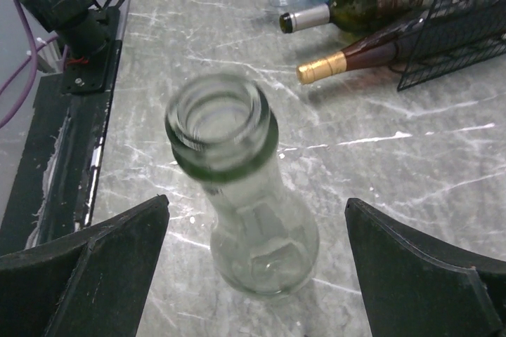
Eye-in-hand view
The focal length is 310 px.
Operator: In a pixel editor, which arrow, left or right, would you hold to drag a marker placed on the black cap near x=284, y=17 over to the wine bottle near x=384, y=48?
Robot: right
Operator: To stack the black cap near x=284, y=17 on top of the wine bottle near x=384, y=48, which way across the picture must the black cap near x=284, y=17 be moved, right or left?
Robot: right
